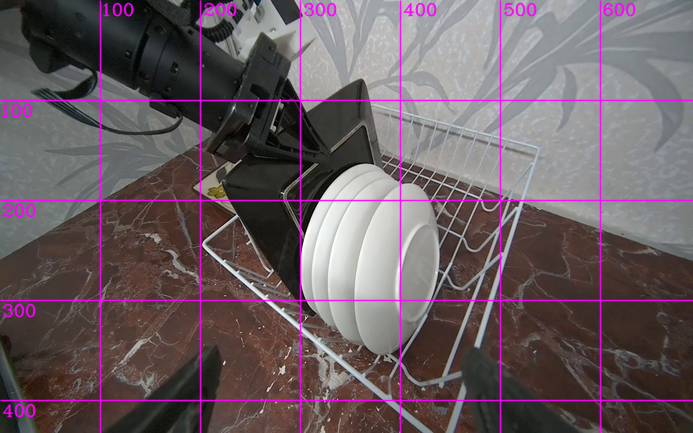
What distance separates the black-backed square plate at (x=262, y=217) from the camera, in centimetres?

23.1cm

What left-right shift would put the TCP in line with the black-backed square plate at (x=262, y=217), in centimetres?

6.8cm to the left

